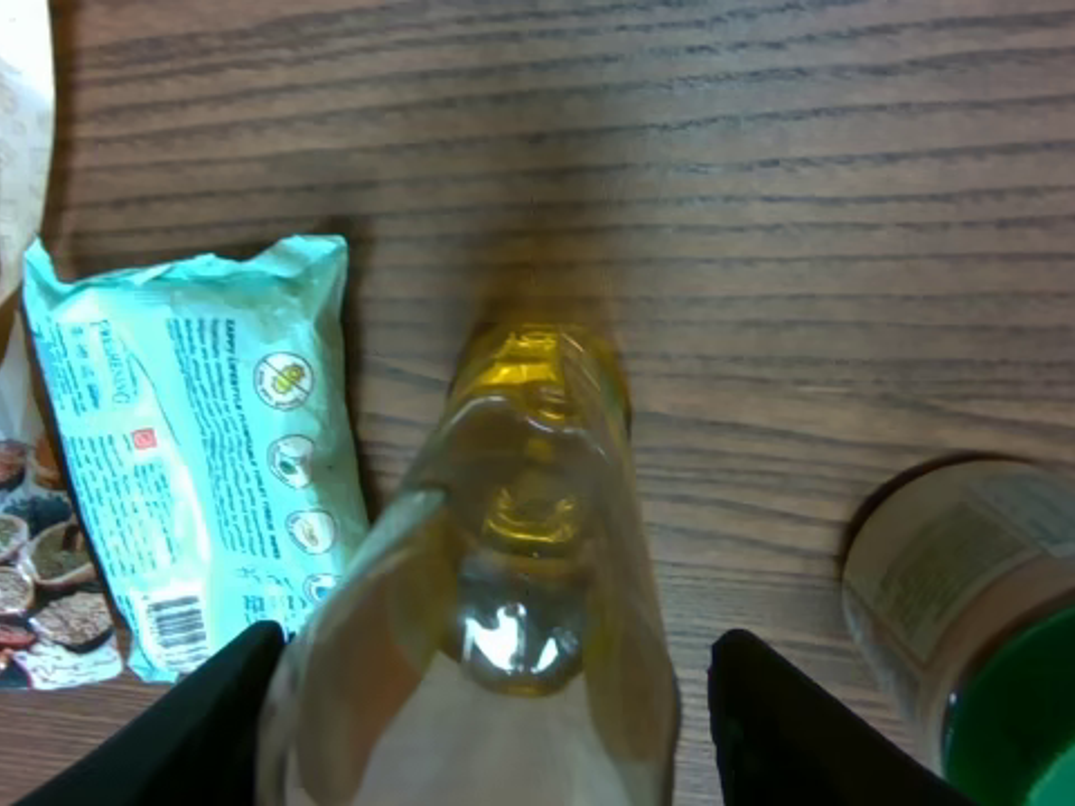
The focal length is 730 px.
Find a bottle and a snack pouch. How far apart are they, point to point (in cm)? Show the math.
Bottle: at (1049, 630), depth: about 12.4 cm
Snack pouch: at (193, 345), depth: about 15.9 cm
Gap across the image: about 17.1 cm
Depth gap = 15.9 - 12.4 = 3.5 cm
Total distance = sqrt(gap across the image^2 + depth gap^2) = sqrt(17.1^2 + 3.5^2) = 17.5 cm
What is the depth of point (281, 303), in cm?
15.6
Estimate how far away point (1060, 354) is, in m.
0.174
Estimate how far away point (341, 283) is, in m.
0.166
